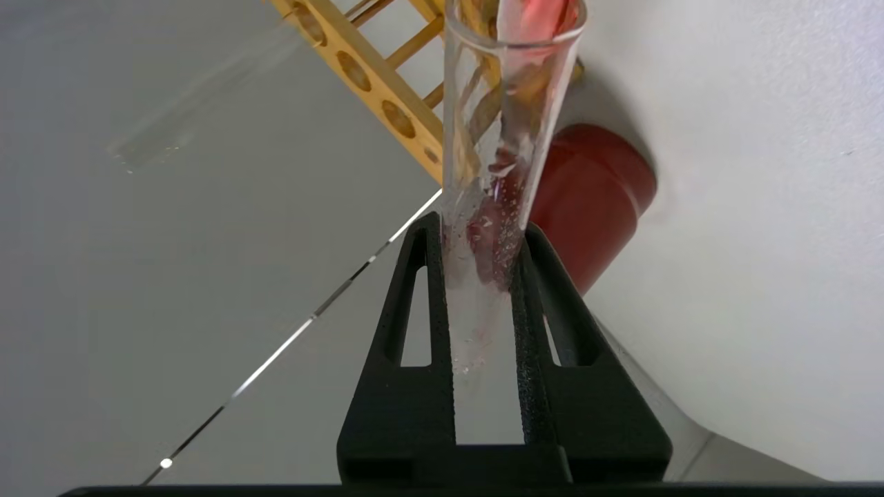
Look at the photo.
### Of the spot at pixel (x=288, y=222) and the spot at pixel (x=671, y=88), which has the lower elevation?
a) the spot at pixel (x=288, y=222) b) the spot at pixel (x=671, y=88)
b

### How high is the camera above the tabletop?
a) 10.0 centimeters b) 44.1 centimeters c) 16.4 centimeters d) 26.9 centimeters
c

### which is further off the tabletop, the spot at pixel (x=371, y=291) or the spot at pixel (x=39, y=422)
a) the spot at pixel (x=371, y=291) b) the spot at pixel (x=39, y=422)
b

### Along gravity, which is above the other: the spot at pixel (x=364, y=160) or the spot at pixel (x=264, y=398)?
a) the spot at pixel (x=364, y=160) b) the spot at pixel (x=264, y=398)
b

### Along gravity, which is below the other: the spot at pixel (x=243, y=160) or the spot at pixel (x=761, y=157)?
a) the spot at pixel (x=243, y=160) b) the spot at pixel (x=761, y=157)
b

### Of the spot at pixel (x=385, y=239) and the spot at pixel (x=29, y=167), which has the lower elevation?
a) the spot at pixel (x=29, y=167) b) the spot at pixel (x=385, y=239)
b

